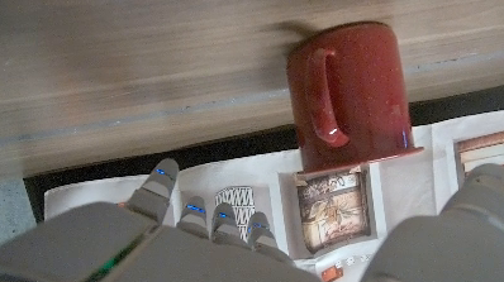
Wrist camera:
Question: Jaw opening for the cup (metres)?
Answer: About 0.07 meters

